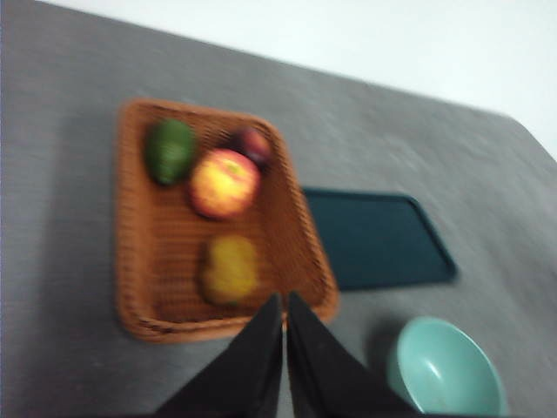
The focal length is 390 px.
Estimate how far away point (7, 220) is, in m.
0.366
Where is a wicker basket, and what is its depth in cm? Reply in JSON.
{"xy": [138, 262], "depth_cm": 33.4}
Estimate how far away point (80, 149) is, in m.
0.453
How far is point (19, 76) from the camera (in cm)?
49.0
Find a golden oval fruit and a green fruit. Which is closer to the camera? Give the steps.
Golden oval fruit: at (231, 267), depth ≈ 36.0 cm
Green fruit: at (170, 150), depth ≈ 42.2 cm
Comparison: 36.0 < 42.2
Closer to the camera: golden oval fruit
